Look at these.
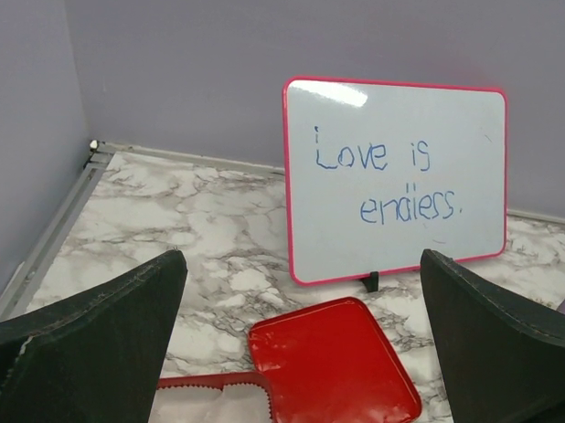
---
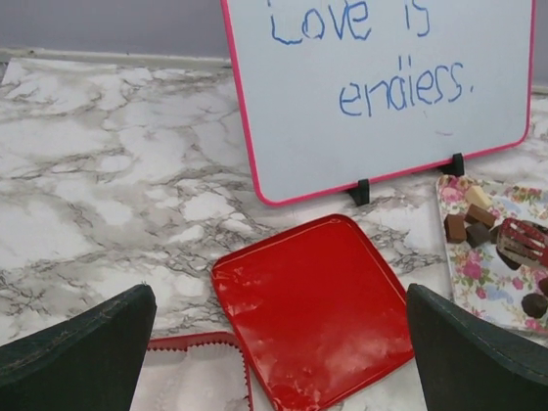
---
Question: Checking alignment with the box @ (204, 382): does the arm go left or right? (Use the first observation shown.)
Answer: left

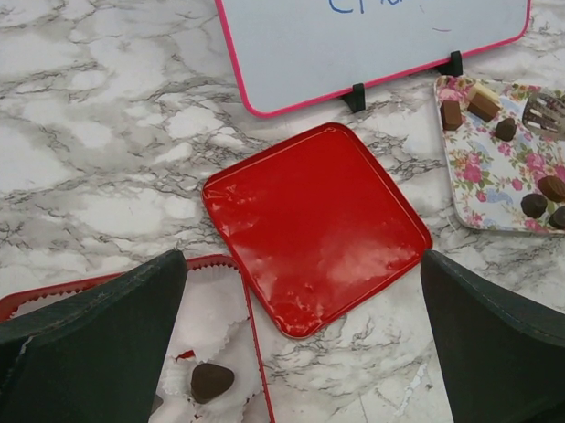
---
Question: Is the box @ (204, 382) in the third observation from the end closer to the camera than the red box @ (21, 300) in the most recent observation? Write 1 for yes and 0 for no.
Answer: 0

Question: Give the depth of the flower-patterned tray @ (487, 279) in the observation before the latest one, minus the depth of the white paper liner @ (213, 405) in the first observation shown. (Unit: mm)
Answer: 67

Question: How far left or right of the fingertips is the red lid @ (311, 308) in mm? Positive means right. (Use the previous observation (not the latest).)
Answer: 21

